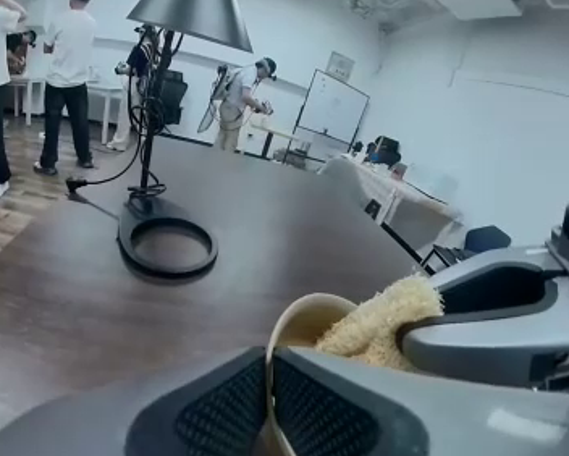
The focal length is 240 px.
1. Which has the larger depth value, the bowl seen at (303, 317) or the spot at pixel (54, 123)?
The spot at pixel (54, 123), I'd say.
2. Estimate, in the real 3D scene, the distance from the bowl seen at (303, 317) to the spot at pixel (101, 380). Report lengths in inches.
My estimate is 7.1 inches.
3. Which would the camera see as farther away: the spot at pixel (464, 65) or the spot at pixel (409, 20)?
The spot at pixel (409, 20) is further.
